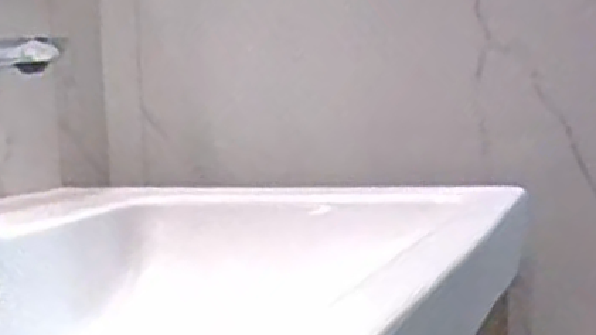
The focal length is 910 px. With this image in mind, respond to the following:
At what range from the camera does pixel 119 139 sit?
96.3 centimetres

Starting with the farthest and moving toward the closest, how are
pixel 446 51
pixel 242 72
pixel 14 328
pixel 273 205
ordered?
1. pixel 242 72
2. pixel 446 51
3. pixel 273 205
4. pixel 14 328

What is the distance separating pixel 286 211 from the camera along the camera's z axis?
74.3cm

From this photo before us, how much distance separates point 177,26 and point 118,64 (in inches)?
2.96

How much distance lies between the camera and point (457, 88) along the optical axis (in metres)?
0.86

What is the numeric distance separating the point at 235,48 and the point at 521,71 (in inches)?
11.66

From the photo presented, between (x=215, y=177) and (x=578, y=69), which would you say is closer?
(x=578, y=69)

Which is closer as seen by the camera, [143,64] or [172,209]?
[172,209]

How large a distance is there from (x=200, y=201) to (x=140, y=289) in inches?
3.55

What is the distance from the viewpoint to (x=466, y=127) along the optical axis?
0.87 meters

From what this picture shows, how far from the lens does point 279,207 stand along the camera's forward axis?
2.443 ft

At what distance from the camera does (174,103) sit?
0.96 meters

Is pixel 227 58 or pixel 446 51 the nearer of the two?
pixel 446 51

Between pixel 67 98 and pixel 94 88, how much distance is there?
38 mm

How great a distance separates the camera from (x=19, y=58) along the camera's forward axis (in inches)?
21.40

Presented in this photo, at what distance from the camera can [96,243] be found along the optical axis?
0.71 meters

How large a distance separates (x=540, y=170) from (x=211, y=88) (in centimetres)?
34.6

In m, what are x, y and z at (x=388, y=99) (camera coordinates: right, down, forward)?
(0.090, -0.067, 0.906)

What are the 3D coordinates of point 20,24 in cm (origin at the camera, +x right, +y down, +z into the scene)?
(-26.1, -13.5, 84.9)

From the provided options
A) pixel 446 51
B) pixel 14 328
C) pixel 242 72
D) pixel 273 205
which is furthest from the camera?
pixel 242 72

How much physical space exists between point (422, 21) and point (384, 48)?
49mm

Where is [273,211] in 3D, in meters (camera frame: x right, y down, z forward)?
(-0.020, 0.036, 0.745)

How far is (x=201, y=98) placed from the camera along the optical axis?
0.96 meters
